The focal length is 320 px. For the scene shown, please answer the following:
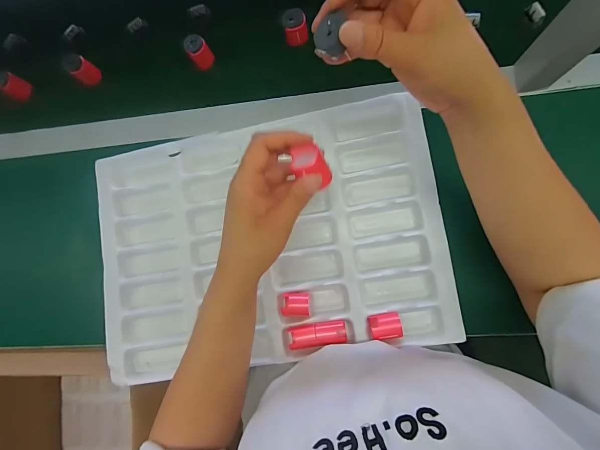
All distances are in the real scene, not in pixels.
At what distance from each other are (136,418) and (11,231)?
0.547 metres

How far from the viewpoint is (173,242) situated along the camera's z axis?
44.5cm

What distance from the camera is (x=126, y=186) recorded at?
459 millimetres

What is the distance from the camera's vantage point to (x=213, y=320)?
29.5 centimetres

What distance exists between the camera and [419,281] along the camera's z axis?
411 mm

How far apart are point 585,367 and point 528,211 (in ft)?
0.455

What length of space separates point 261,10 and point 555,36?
48.4 centimetres

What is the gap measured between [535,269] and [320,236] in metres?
0.244

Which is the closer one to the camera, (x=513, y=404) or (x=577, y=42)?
(x=513, y=404)

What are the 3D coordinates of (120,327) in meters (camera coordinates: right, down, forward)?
(-0.245, 0.140, 0.433)

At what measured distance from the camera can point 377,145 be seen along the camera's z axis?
41.5cm

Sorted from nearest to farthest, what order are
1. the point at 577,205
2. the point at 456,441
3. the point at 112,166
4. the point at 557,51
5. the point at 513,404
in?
the point at 456,441
the point at 513,404
the point at 577,205
the point at 557,51
the point at 112,166

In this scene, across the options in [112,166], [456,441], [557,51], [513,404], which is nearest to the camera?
[456,441]

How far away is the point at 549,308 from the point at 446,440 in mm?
176

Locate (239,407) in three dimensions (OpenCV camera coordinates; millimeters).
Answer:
(-64, 195, 340)

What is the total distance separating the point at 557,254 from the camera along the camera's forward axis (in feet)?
1.035

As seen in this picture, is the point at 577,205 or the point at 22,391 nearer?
the point at 577,205

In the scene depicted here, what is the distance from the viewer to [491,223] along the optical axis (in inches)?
13.21

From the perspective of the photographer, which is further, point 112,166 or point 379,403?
point 112,166

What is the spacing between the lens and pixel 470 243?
0.376m

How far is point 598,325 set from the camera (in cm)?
25.8

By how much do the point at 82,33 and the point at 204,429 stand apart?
23.96 inches

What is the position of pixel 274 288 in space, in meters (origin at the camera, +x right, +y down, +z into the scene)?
(-0.034, 0.084, 0.420)
